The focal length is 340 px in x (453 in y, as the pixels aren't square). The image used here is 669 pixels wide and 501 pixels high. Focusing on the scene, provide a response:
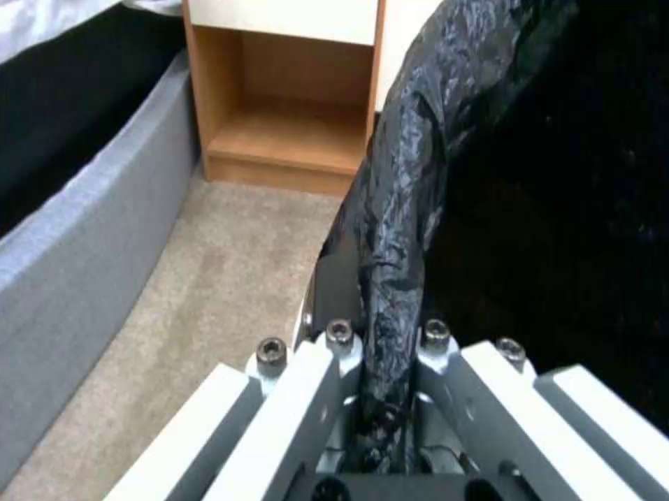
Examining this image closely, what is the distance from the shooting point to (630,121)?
15.6 cm

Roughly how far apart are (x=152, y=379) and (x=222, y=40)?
0.622m

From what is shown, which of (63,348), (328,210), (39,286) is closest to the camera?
(39,286)

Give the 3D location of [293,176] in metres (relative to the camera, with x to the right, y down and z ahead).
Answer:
(-0.098, -0.133, 0.816)

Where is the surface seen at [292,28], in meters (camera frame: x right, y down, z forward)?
(-0.081, -0.321, 0.655)

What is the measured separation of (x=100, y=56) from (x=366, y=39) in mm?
451

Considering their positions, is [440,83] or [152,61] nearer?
[440,83]

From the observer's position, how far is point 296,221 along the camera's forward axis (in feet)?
2.509

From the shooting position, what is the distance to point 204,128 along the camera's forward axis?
2.541 ft

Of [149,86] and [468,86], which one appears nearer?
[468,86]

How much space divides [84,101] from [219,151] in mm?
318

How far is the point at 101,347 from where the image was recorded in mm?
514

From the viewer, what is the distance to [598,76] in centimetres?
15.2

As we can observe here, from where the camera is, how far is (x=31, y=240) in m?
0.408

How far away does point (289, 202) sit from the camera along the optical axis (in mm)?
804

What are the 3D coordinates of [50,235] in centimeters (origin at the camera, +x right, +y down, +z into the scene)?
(-35.3, -1.4, 41.9)

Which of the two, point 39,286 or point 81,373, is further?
point 81,373

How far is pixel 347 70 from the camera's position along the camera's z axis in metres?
0.970

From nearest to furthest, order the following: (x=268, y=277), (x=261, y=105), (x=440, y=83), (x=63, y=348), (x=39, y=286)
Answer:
(x=440, y=83), (x=39, y=286), (x=63, y=348), (x=268, y=277), (x=261, y=105)

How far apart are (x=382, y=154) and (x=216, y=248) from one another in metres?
0.635

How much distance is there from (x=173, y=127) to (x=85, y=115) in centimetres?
19.9

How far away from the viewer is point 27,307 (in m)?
0.394

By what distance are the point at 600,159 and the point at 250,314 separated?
20.57 inches
